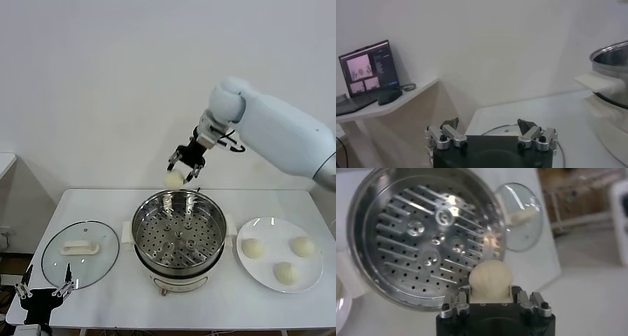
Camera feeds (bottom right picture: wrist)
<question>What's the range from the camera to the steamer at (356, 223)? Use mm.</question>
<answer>roughly 245 millimetres</answer>
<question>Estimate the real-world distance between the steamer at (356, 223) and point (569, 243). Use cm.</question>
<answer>roughly 131.9 centimetres</answer>
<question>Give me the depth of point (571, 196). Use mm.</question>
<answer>roughly 1914 millimetres</answer>
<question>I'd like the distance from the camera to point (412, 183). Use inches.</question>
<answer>roughly 13.0 inches</answer>
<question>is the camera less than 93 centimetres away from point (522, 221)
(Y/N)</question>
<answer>Y</answer>
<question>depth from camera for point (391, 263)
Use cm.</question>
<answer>roughly 31.5 centimetres</answer>
